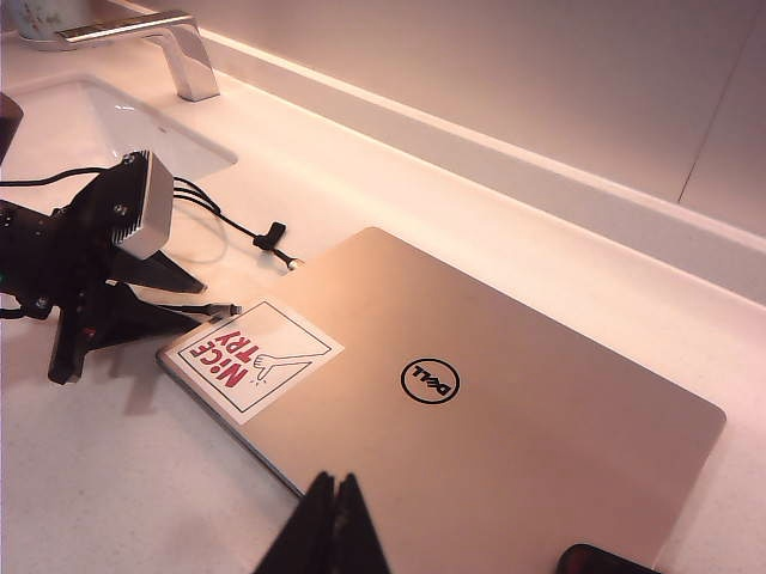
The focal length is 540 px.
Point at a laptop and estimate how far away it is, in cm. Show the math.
Pixel: (480, 419)
Edge pixels: (232, 318), (662, 544)
Size in pixels = √((662 - 232)² + (544 - 318)²) = 486 px
Actual size ≈ 31.0 cm
Depth = focal length · actual size / size in pixels = 540 · 31.0 / 486 = 34.4 cm
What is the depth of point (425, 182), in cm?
61.8
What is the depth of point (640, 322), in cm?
45.1
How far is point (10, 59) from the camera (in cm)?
87.3
